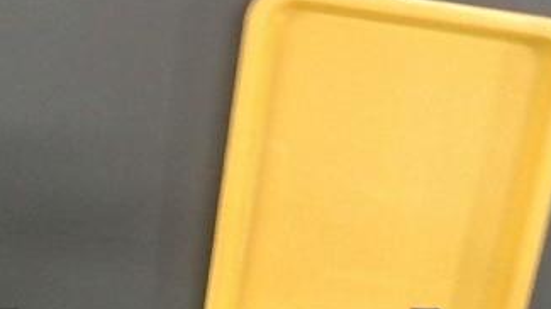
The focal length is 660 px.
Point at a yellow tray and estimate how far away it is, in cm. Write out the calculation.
Location: (399, 136)
Edge pixels: (224, 170), (548, 218)
Size in the image = sqrt((548 - 224)^2 + (218 - 170)^2) = 328 px
Real size: about 26.4 cm
Depth = focal length * real size / size in the image = 660 * 26.4 / 328 = 53.1 cm
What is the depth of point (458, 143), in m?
0.543
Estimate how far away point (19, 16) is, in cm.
53.1
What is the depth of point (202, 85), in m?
0.539
